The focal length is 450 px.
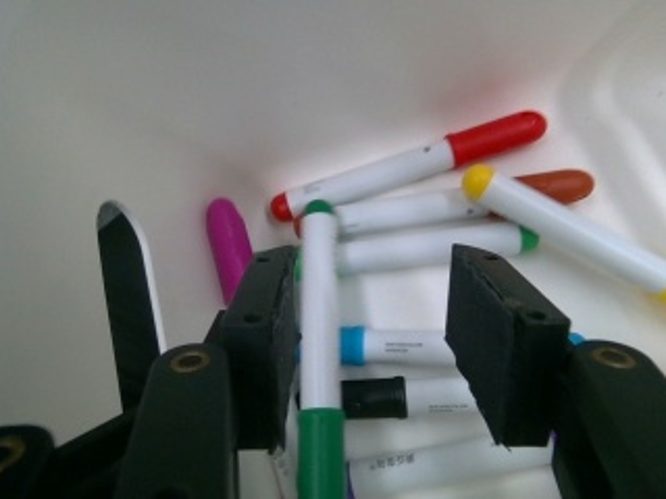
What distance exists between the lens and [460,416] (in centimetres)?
18.9

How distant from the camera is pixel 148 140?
15.3cm

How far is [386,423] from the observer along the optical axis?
19.4 cm

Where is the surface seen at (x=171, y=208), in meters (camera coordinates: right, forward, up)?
(-0.057, 0.161, 0.014)

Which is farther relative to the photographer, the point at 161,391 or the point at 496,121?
the point at 496,121

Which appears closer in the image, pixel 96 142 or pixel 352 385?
pixel 96 142

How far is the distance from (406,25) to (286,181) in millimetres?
90

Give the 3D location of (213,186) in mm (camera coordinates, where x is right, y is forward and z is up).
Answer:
(-51, 193, 27)

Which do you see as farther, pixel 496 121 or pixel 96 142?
pixel 496 121

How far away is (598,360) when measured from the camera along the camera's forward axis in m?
0.07

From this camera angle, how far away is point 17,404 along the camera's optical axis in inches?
3.25

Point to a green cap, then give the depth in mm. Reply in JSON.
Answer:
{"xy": [321, 452], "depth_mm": 139}

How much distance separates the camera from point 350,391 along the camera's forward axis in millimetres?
183

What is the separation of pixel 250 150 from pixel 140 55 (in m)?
0.07

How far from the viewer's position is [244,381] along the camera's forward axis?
7.6cm

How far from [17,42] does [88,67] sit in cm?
2.2

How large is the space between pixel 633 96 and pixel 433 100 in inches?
3.84

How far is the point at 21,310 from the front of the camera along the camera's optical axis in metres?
0.09
